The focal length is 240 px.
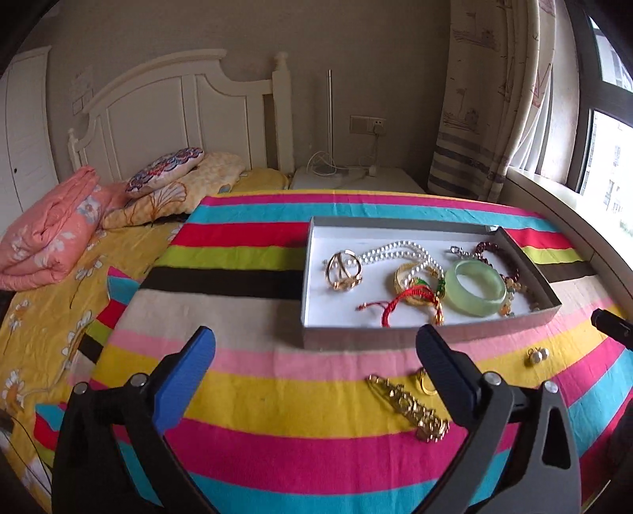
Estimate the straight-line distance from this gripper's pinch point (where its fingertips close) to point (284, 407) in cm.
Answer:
7.8

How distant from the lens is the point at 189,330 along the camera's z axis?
20.4 cm

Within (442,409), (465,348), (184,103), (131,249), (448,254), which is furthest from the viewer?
(184,103)

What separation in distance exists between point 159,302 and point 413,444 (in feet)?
0.912

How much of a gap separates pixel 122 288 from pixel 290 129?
2.973ft

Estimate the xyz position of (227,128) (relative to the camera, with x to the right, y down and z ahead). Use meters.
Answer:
(-0.405, -0.608, 0.952)

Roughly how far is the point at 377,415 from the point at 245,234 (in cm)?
28.0

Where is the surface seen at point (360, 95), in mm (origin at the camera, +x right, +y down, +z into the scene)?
(200, -732, 890)

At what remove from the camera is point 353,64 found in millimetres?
797

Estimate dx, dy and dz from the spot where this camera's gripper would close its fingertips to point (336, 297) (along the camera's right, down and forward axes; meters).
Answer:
(0.020, 0.001, 0.103)

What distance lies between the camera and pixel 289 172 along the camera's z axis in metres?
1.080

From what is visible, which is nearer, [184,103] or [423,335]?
[423,335]

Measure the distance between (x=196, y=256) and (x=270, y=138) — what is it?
0.898 meters

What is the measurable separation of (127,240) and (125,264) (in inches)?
6.57

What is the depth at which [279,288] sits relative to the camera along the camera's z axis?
25.1 centimetres

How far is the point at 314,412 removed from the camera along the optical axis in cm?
14.8

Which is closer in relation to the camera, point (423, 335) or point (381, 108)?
point (423, 335)

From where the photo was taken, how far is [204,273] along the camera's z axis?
0.883ft

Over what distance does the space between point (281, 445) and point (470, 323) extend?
0.171 metres

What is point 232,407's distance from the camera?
5.87 inches

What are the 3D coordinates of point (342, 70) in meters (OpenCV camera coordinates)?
(0.118, -0.827, 0.818)

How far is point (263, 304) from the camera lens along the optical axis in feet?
0.761

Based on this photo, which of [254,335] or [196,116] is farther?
[196,116]

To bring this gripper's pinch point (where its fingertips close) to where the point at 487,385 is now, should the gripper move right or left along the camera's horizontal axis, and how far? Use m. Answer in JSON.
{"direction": "right", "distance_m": 0.058}

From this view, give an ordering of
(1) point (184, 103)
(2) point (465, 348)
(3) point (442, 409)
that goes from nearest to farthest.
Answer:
(3) point (442, 409)
(2) point (465, 348)
(1) point (184, 103)

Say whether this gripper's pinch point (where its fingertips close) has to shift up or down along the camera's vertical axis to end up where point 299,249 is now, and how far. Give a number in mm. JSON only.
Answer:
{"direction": "up", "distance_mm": 48}

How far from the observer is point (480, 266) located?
0.240 m
